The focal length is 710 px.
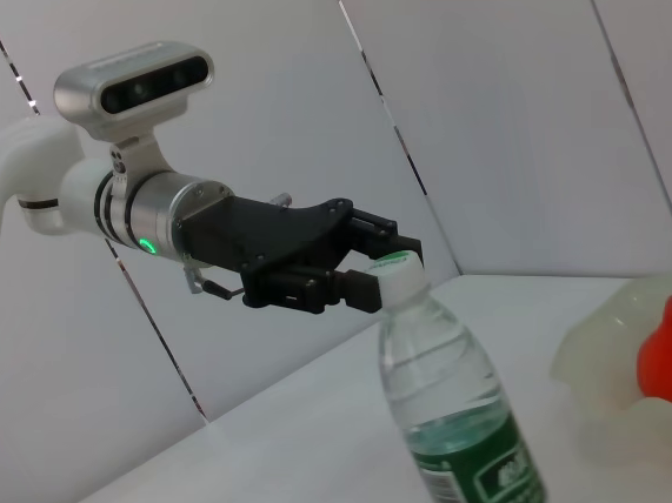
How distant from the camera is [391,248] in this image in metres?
0.380

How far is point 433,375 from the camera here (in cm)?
36.6

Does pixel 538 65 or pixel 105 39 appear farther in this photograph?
pixel 105 39

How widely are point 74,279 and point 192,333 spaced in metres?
0.152

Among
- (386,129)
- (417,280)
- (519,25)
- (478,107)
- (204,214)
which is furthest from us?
(386,129)

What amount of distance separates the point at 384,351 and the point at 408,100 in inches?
23.01

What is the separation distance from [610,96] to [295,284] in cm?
39.3

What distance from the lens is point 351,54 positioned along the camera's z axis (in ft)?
3.097

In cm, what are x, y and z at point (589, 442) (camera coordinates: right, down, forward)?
(16.7, 12.6, 46.8)

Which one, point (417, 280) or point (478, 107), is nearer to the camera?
point (417, 280)

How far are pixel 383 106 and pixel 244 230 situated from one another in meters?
0.607

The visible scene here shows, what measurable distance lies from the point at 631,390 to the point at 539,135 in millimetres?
329

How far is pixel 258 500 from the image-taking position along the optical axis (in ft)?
2.020

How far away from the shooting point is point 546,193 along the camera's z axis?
0.756 m

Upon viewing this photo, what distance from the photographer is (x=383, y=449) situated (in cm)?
59.9

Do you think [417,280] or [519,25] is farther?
[519,25]

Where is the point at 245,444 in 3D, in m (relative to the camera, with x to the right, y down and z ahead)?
(-0.096, 0.206, 0.760)

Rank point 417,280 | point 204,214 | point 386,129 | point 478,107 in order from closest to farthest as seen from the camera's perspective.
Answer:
point 417,280 < point 204,214 < point 478,107 < point 386,129

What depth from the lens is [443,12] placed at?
766 millimetres

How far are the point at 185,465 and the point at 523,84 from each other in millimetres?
535

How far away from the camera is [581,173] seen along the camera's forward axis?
2.286 ft

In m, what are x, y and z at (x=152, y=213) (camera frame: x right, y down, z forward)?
(-0.109, -0.023, 0.428)

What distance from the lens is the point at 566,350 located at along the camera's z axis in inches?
19.72
